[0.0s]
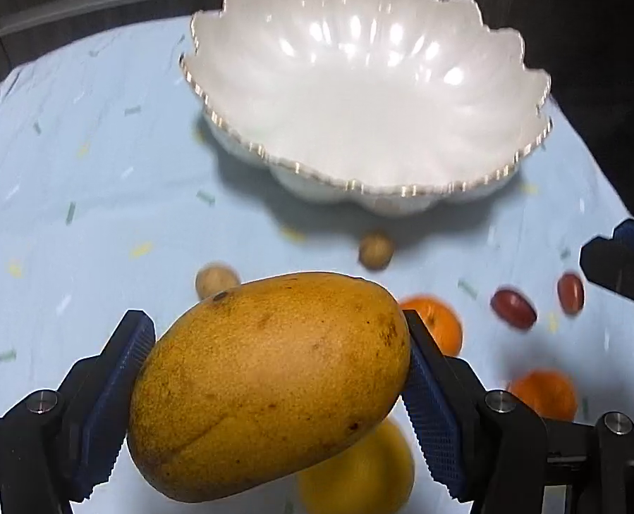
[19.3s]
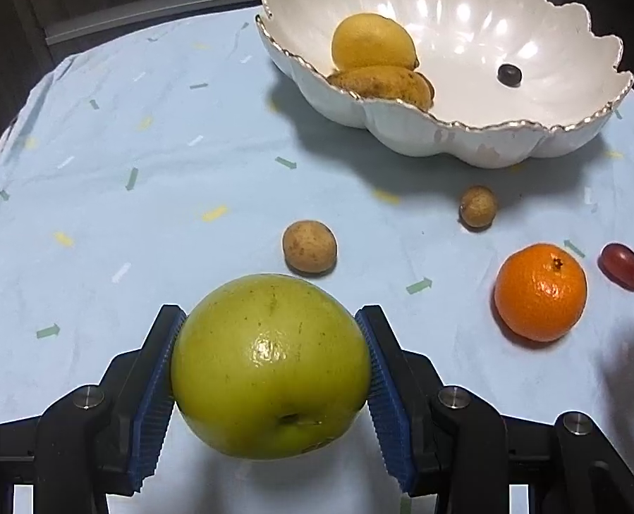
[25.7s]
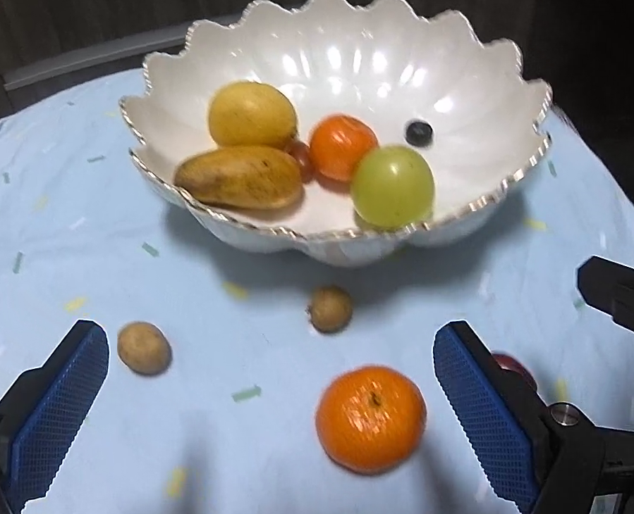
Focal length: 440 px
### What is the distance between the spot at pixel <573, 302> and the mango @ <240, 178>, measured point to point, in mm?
approx. 206 mm

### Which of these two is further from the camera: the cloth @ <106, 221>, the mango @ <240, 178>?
the cloth

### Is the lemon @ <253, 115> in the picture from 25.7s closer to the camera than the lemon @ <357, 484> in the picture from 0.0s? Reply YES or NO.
NO

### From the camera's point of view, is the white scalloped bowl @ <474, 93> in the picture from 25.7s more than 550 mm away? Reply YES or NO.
NO

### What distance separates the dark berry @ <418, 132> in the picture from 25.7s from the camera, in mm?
approx. 296 mm

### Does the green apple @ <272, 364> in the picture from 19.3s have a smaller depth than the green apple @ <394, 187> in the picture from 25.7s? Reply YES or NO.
YES

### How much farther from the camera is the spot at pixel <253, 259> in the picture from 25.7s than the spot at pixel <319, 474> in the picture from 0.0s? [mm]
83 mm

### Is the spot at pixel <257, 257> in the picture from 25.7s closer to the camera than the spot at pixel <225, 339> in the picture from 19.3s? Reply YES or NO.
NO

